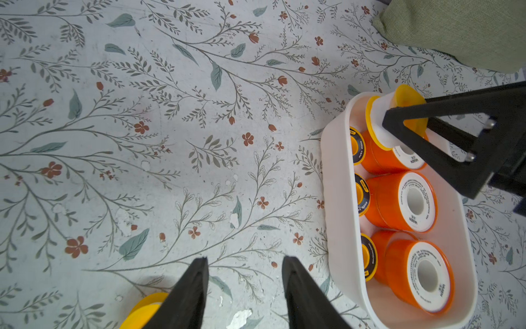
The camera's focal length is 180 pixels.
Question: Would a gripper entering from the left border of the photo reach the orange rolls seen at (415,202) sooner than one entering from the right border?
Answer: No.

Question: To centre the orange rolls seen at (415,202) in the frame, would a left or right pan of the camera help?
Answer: Right.

